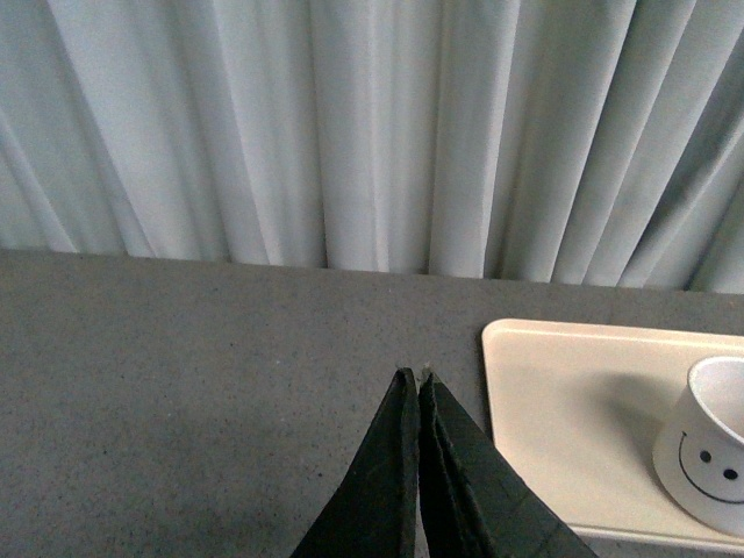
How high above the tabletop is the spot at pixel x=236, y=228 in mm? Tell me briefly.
Relative to the tabletop, the height of the spot at pixel x=236, y=228 is 60 mm.
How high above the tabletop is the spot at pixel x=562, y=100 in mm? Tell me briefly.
The spot at pixel x=562, y=100 is 225 mm above the tabletop.
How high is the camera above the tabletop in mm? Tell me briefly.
The camera is 303 mm above the tabletop.
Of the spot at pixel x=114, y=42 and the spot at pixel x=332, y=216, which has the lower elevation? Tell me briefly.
The one that's lower is the spot at pixel x=332, y=216.
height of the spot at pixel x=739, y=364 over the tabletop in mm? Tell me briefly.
The spot at pixel x=739, y=364 is 89 mm above the tabletop.
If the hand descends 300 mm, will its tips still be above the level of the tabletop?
no
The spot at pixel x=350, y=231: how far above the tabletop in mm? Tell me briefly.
Relative to the tabletop, the height of the spot at pixel x=350, y=231 is 65 mm.
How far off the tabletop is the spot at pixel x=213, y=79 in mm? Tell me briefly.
Relative to the tabletop, the height of the spot at pixel x=213, y=79 is 237 mm.
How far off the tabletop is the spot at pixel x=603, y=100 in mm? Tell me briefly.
Measured up from the tabletop, the spot at pixel x=603, y=100 is at 229 mm.
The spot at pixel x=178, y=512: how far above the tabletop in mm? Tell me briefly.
Relative to the tabletop, the height of the spot at pixel x=178, y=512 is 0 mm.
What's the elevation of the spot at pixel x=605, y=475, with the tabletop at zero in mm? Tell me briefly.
The spot at pixel x=605, y=475 is 0 mm above the tabletop.
